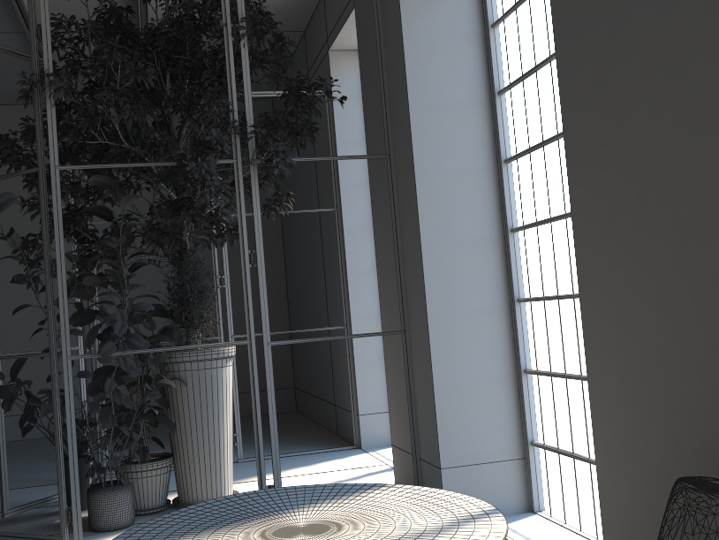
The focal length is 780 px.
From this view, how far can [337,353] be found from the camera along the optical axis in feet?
26.0

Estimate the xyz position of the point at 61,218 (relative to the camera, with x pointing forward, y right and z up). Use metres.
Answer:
(4.53, -1.75, 0.30)

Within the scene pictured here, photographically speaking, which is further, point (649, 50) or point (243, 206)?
point (243, 206)

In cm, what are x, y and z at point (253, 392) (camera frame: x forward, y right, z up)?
(473, -64, -75)

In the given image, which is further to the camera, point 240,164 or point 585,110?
point 240,164

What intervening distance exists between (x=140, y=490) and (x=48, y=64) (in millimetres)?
2830

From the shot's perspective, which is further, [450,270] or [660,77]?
[450,270]

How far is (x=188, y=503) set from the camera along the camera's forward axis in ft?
17.6

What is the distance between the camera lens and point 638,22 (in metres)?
2.53

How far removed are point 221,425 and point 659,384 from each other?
3540 mm

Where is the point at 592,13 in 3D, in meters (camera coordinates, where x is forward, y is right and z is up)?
(2.77, 0.81, 0.89)

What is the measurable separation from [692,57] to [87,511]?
4932mm

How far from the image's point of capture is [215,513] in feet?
12.0

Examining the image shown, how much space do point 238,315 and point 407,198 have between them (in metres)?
6.11

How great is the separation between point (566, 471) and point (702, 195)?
2.42 meters

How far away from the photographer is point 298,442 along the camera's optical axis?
7919mm

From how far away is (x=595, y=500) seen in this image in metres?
4.06

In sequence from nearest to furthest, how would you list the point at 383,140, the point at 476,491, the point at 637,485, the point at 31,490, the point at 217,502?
the point at 637,485, the point at 217,502, the point at 476,491, the point at 383,140, the point at 31,490

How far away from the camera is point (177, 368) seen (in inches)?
211

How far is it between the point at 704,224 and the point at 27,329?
9245mm

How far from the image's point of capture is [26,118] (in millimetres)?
5250

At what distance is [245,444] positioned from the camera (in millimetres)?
8060

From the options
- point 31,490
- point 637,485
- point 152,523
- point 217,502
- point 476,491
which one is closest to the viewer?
point 637,485
